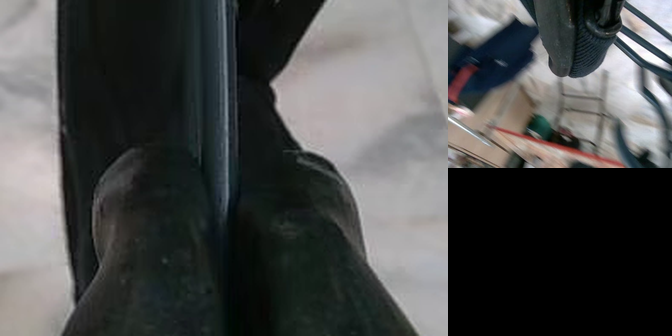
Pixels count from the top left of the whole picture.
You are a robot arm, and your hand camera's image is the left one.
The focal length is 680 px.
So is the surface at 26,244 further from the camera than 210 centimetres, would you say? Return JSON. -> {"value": false}
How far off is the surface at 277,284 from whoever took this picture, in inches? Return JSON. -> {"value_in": 2.7}
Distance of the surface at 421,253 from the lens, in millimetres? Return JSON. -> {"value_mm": 940}
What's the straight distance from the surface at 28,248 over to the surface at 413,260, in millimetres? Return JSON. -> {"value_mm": 507}
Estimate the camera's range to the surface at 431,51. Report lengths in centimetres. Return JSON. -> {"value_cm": 113.5}
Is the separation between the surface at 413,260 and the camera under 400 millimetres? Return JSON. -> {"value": false}
